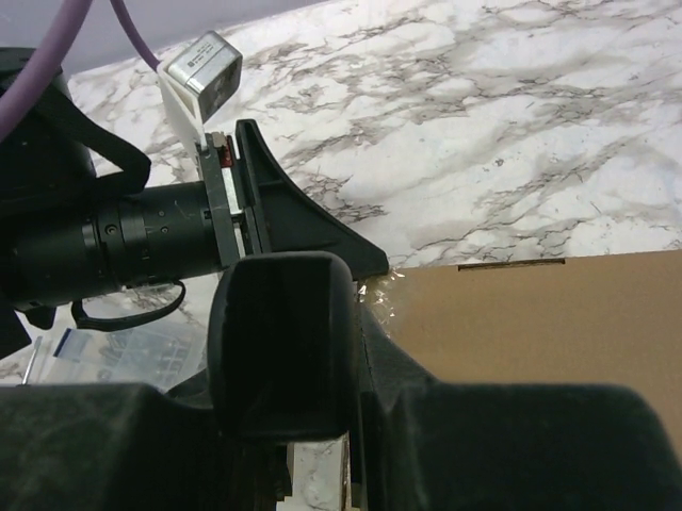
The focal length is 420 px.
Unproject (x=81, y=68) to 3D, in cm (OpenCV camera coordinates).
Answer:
(-43.6, -31.5, 68.4)

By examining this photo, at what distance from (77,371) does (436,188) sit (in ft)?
1.218

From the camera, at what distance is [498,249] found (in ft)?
1.042

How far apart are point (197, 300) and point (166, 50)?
44.2 centimetres

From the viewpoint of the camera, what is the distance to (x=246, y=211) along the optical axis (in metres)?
0.227

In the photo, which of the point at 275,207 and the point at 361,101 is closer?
the point at 275,207

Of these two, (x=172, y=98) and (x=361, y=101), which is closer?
(x=172, y=98)

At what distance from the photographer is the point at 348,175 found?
1.303 ft

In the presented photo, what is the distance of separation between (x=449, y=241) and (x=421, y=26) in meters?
0.273

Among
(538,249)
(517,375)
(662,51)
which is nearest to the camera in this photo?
(517,375)

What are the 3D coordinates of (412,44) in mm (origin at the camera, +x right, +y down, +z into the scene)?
(74, -232, 449)

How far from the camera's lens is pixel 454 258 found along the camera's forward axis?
12.83 inches

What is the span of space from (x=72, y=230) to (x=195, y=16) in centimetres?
50.9

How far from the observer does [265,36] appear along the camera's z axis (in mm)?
546

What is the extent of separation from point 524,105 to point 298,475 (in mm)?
354

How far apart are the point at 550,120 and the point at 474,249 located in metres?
0.136

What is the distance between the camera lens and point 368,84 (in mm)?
443

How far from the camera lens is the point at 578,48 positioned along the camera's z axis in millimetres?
376

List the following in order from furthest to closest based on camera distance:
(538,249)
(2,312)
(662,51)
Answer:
(662,51)
(538,249)
(2,312)

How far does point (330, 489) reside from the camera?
0.925 feet

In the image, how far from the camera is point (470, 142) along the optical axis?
36.8cm

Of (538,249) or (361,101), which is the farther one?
(361,101)

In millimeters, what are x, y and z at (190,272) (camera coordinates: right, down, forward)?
(-87, 8, 235)
